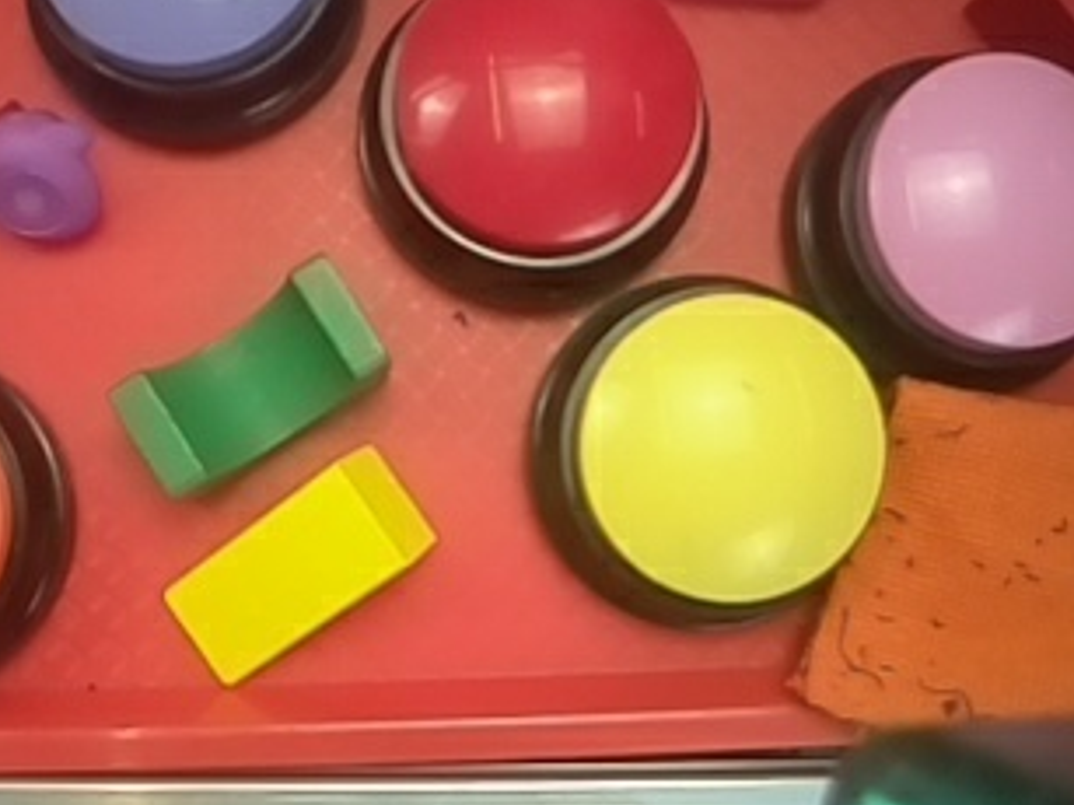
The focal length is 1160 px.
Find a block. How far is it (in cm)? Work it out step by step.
Pixel: (295, 561)
Opposite edges: (191, 637), (407, 493)
Apparent size = √((407 − 191)² + (637 − 493)²) = 260 px
Real size ≈ 6.4 cm
Depth = focal length × real size ÷ apparent size = 1160 × 6.4 ÷ 260 = 28.6 cm
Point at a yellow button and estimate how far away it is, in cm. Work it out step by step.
Pixel: (732, 449)
Opposite edges: (732, 292), (732, 603)
Apparent size = 603 − 292 = 311 px
Real size ≈ 7.0 cm
Depth = focal length × real size ÷ apparent size = 1160 × 7.0 ÷ 311 = 26.1 cm
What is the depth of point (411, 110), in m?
0.263
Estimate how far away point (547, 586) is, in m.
0.292
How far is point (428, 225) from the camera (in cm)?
27.1
